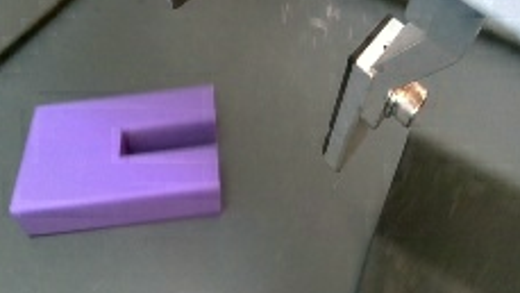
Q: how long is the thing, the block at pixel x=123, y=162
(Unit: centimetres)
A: 10.0 centimetres or so.
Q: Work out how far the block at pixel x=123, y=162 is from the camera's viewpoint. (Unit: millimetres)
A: 178 millimetres or so.
